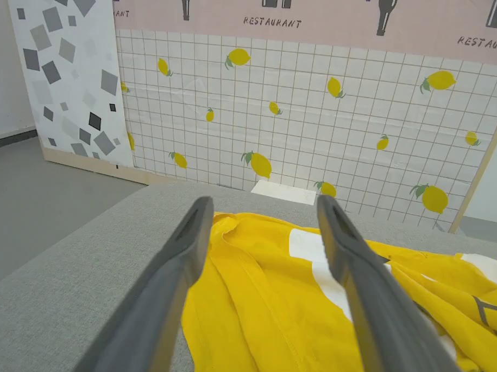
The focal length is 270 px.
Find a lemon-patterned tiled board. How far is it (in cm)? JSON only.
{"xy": [360, 125], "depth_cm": 81.3}
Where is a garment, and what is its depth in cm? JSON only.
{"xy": [268, 329], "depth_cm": 22.6}
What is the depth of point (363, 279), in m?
0.07
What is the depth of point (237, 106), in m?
0.90
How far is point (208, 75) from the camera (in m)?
0.88
